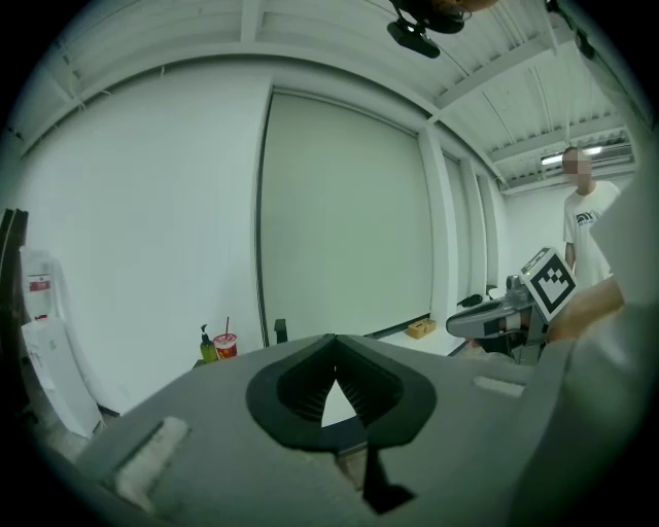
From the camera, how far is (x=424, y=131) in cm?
121.3

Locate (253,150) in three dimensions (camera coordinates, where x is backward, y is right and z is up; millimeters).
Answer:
(-665, -392, 564)

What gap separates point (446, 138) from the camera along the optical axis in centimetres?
129.3

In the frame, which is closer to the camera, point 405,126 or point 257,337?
point 257,337

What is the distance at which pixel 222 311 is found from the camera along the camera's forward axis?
61.8 centimetres

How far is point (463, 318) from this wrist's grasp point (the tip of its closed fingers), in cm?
19.8

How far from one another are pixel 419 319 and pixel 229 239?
5.289 ft

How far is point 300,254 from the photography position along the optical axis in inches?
37.15

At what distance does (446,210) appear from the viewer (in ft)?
3.955

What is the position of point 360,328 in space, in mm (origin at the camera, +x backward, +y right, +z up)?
(-1091, 236, -524)

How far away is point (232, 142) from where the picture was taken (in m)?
0.620

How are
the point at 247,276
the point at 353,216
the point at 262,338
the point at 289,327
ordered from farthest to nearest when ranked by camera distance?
the point at 353,216 → the point at 289,327 → the point at 262,338 → the point at 247,276

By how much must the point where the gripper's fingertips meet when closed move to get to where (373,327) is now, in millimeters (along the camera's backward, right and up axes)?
(-1018, 334, -484)

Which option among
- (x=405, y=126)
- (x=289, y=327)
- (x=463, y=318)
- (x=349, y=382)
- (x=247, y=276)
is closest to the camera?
(x=349, y=382)

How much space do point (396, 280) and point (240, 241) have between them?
1.121m

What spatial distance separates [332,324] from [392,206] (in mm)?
1019

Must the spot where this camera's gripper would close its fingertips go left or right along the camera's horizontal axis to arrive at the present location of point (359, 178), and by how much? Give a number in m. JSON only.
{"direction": "right", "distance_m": 0.219}

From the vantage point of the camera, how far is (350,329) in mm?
1065

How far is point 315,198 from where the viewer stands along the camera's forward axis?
967 millimetres

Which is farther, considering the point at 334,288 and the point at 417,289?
the point at 417,289

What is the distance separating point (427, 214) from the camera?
1314 mm

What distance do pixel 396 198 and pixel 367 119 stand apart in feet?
2.575

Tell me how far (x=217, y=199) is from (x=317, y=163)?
2.235ft

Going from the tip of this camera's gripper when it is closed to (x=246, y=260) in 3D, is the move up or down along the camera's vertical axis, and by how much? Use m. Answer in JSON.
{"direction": "up", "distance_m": 0.044}

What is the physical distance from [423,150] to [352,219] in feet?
3.959

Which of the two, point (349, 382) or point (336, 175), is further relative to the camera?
point (336, 175)

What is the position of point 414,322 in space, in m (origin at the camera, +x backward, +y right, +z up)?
(-1.271, 0.785, -0.589)
